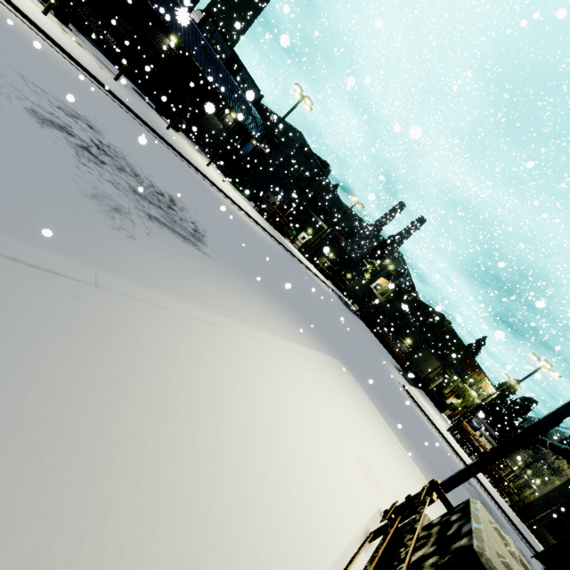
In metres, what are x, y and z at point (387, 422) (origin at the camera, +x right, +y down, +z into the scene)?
(4.39, 5.87, 12.16)

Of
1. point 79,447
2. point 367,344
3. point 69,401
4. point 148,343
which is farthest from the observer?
point 367,344

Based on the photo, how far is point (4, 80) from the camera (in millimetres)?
6594

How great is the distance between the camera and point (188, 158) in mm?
18500

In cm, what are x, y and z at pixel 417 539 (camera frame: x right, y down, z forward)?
(191, 367, 412)

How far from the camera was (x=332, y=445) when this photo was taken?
5953mm

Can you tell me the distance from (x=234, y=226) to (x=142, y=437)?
1435 cm

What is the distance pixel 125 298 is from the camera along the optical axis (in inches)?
160

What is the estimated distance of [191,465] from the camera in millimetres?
3037

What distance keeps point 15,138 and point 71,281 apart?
3959 mm

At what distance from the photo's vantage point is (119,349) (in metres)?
3.36

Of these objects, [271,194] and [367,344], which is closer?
[367,344]

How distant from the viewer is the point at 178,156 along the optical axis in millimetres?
17703

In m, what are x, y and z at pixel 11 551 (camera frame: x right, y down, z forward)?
(-1.63, 1.58, 1.69)

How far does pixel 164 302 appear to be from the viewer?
4.71 metres

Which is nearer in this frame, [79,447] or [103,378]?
[79,447]

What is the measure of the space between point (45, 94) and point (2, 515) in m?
10.4

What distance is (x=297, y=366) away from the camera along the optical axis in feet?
25.0

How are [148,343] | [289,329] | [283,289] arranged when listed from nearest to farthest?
[148,343] < [289,329] < [283,289]

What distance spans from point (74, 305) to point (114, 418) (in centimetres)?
144

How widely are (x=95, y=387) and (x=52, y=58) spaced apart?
1474cm

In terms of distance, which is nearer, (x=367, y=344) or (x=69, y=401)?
(x=69, y=401)

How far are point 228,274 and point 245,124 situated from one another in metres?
29.2
